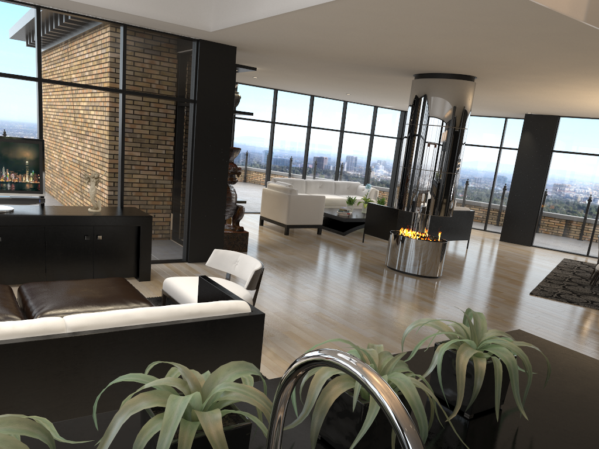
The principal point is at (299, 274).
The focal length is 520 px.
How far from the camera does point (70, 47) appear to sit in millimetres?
5469

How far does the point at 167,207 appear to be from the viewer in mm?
6524

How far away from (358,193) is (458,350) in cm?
1174

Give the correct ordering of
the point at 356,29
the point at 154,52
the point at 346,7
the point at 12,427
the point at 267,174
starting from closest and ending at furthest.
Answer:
the point at 12,427, the point at 346,7, the point at 356,29, the point at 154,52, the point at 267,174

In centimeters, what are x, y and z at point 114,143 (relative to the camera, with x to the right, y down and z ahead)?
(-214, -151, 597)

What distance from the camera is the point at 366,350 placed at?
44.7 inches

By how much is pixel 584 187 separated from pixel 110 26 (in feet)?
30.6

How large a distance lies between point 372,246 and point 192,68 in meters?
4.47

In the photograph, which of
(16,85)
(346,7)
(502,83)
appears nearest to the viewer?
(346,7)

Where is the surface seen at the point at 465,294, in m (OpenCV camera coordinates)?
(2.15, 0.26, 6.69)

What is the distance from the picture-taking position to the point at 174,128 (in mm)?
6307

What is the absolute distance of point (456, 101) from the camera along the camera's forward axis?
6.73 m

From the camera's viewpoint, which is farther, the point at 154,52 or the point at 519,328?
the point at 154,52

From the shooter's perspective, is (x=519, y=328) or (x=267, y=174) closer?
(x=519, y=328)

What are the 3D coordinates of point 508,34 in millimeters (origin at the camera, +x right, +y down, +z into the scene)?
(1746, -2009, 4324)

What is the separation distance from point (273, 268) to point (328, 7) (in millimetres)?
3595

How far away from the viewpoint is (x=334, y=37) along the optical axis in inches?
205

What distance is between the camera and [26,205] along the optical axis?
17.9 ft

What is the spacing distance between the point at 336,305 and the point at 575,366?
13.1 ft

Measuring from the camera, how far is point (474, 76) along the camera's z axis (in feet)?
22.0

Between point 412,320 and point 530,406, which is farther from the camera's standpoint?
point 412,320

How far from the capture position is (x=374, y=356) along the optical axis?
1119 mm

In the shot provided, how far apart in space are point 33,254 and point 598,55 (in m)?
5.72
